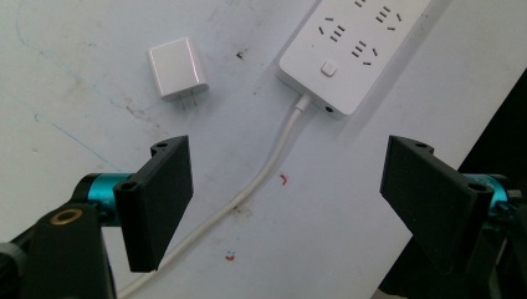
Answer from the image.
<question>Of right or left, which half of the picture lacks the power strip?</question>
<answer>left</answer>
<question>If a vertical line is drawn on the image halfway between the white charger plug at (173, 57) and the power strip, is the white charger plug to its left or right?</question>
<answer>left</answer>
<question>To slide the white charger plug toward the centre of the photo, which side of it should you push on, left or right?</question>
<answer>left</answer>
